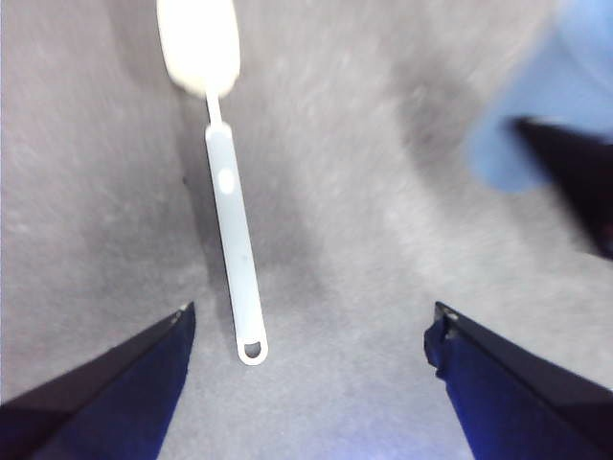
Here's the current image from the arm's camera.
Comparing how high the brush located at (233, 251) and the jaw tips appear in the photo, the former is higher.
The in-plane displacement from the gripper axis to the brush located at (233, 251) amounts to 55 millimetres to the left and 45 millimetres down.
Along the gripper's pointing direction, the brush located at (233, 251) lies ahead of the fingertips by 156 millimetres.
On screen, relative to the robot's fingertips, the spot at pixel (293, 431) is lower.
